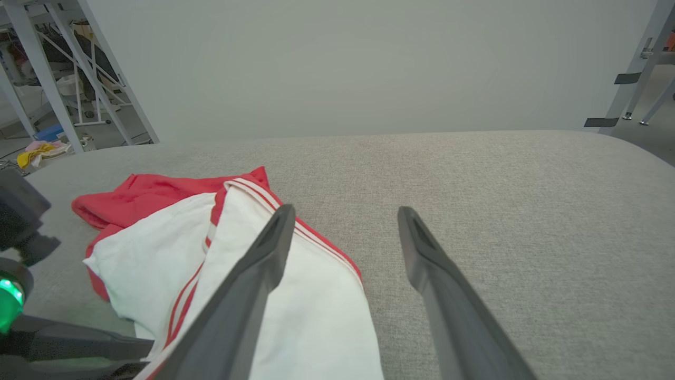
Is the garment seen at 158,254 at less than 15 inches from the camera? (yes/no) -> yes
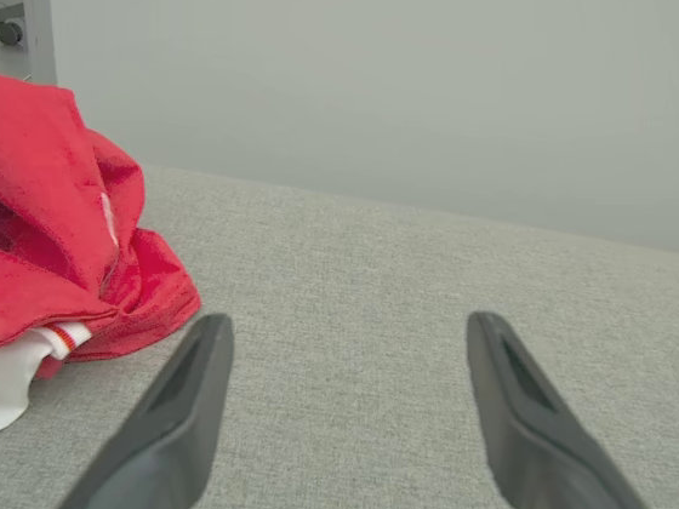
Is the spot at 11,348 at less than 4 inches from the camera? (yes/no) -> no
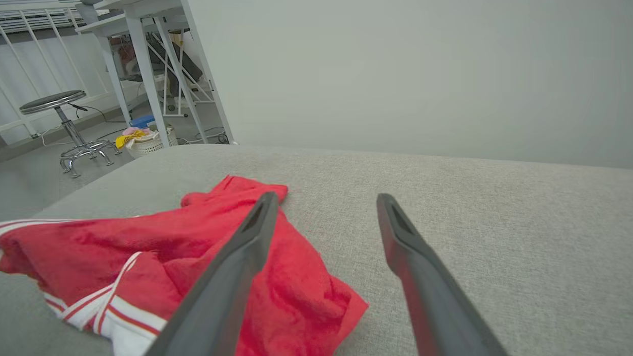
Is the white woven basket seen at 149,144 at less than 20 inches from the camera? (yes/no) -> no
